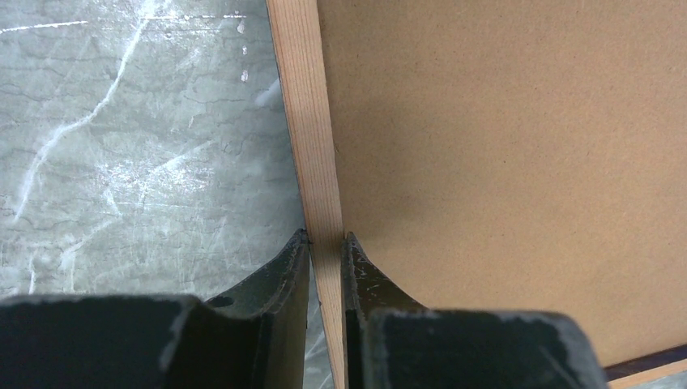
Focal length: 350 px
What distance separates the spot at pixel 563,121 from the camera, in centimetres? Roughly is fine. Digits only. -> 15
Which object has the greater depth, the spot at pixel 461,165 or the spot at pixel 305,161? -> spot at pixel 461,165
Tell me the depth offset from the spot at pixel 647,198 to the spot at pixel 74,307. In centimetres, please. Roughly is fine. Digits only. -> -15
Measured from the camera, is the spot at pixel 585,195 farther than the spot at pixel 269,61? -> Yes.
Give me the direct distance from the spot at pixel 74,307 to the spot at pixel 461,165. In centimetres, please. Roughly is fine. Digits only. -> 14
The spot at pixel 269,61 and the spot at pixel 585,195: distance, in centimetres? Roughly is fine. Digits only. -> 16
